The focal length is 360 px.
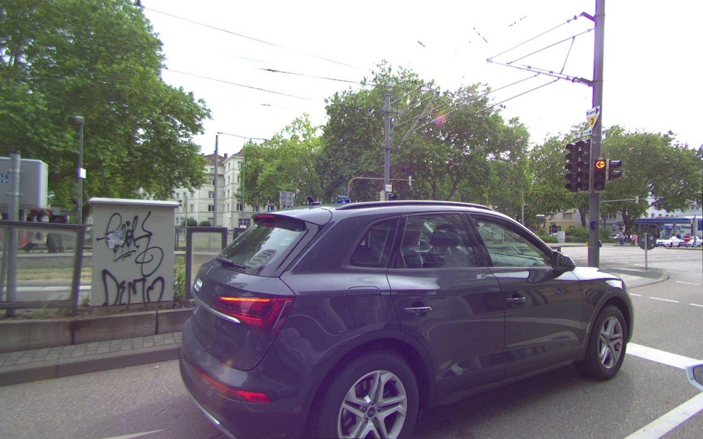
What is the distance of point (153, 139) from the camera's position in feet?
103

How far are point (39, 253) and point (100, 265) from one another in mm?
8923

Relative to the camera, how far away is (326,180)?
172 feet

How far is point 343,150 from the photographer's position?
152ft

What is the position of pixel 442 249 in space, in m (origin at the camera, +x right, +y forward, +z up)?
(0.74, 3.03, -0.22)

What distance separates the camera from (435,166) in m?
35.5

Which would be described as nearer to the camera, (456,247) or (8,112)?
(456,247)

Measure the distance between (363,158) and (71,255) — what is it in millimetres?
41393

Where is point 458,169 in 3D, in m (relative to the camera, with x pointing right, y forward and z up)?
(12.71, 43.98, 6.18)

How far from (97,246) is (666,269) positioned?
16709 mm

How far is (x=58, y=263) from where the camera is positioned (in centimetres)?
1051

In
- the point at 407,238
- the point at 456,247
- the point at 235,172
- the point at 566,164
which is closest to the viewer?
the point at 456,247

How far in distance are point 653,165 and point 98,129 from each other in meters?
85.6

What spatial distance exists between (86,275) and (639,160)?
78.2 metres

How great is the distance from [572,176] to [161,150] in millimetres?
30316

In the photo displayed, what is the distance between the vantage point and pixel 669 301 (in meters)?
7.10

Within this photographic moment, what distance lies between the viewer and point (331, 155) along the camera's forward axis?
45594 mm

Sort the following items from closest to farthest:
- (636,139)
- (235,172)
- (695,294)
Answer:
1. (695,294)
2. (636,139)
3. (235,172)

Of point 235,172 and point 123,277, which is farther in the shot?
point 235,172

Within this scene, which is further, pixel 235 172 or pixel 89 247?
pixel 235 172

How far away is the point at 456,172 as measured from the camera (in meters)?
38.1

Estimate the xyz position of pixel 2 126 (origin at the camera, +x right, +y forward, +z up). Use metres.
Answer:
(-20.35, 20.88, 5.31)

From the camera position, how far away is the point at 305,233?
2.24m
